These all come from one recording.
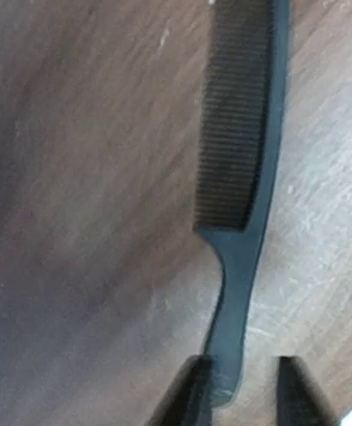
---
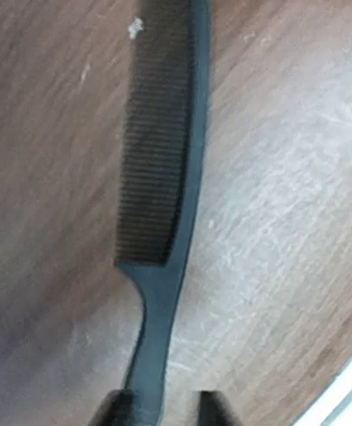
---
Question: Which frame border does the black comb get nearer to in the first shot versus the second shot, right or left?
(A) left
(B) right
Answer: B

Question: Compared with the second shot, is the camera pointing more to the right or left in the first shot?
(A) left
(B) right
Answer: A

